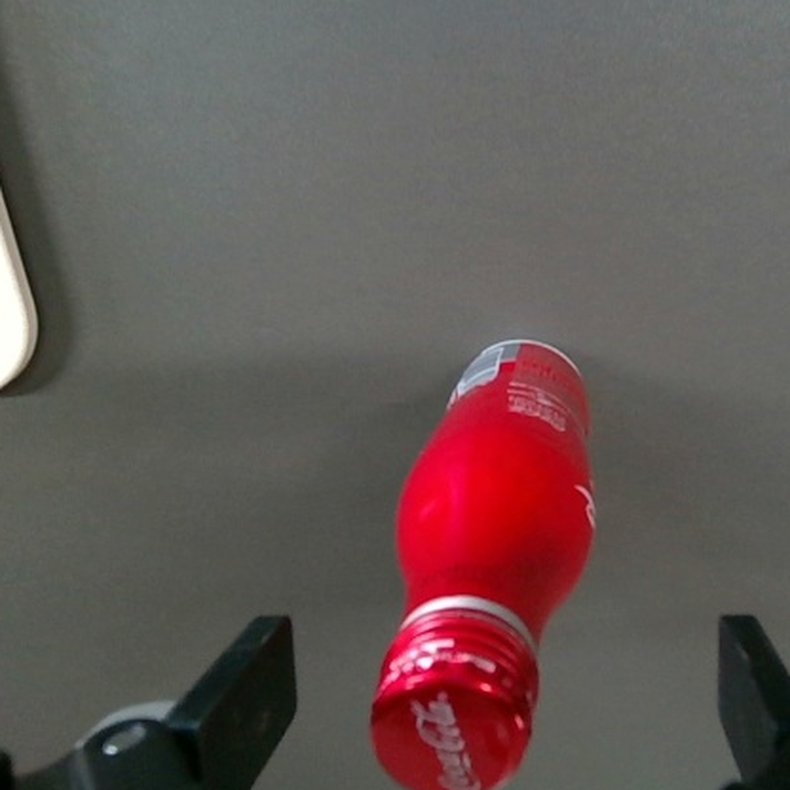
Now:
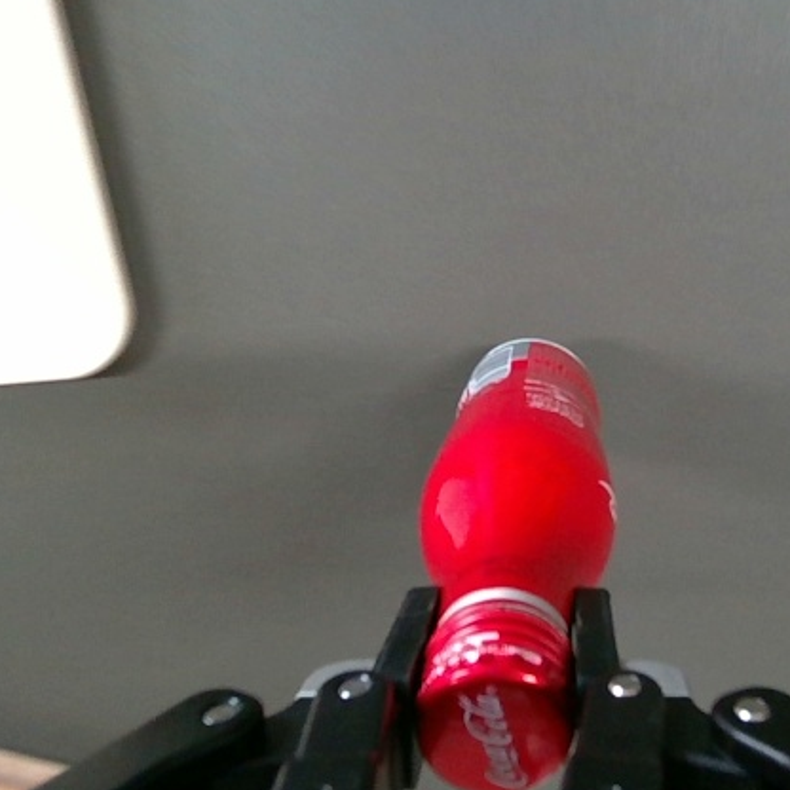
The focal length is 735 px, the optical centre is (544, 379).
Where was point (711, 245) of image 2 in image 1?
[691, 239]
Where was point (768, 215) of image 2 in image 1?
[756, 203]
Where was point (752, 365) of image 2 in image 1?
[743, 376]
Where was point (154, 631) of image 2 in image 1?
[73, 684]
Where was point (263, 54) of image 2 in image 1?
[173, 27]
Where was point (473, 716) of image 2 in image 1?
moved
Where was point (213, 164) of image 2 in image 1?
[122, 154]
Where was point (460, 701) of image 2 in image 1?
moved
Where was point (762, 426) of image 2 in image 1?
[755, 445]
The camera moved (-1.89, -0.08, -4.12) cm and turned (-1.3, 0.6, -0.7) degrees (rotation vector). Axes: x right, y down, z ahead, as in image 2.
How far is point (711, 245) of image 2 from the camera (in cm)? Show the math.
Match in image 1: (691, 239)
Lens distortion: small
With the camera's turn undone = (691, 239) rotated by (1.3, -0.6, 0.7) degrees = (685, 224)
Shift in x = 685 - 711 = -26 px
Pixels from centre = 685 - 544 = 141 px
Depth = (focal length · move right - pixels from centre · move ahead) / shift = (735 · (-1.89) - 141 · (-4.12)) / (-26) = (-1389.15 - (-580.92)) / (-26) = -808.23 / (-26) = 31.1 cm
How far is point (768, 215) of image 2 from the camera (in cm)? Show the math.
Match in image 1: (756, 203)
Lens distortion: small
With the camera's turn undone = (756, 203) rotated by (1.3, -0.6, 0.7) degrees = (751, 188)
Shift in y = 188 - 215 = -27 px
Pixels from centre = 188 - 379 = -191 px
Depth = (focal length · move down - pixels from centre · move ahead) / shift = (735 · (-0.08) - (-191) · (-4.12)) / (-27) = (-58.8 - 786.92) / (-27) = -845.72 / (-27) = 31.3 cm
